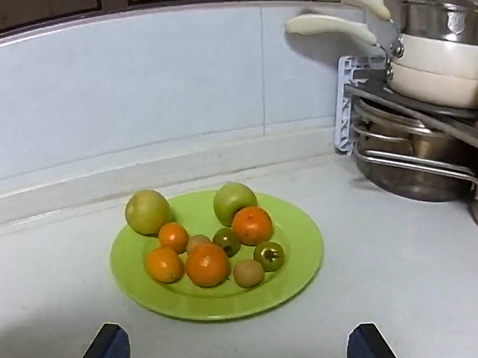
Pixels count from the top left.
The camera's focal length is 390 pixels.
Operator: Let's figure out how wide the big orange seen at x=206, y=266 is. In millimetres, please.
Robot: 41
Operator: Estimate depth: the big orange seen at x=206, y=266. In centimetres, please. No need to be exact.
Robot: 36
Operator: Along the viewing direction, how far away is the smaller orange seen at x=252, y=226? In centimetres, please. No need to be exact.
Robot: 41
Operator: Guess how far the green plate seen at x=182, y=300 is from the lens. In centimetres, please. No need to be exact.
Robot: 34
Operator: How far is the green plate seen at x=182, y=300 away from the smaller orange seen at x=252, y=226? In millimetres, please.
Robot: 111
